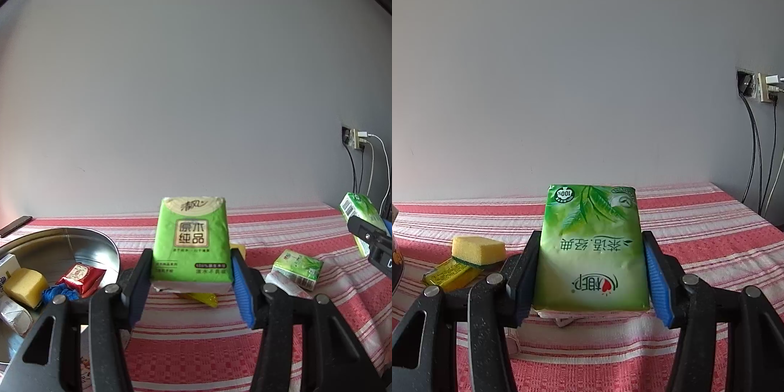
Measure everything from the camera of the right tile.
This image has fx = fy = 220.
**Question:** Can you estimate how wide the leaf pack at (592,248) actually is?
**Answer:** Best guess: 5.0 centimeters.

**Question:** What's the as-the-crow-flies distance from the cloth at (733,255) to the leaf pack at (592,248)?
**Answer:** Approximately 25.8 centimeters.

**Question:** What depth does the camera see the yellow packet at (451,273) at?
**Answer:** I'd say 21.4 centimeters.

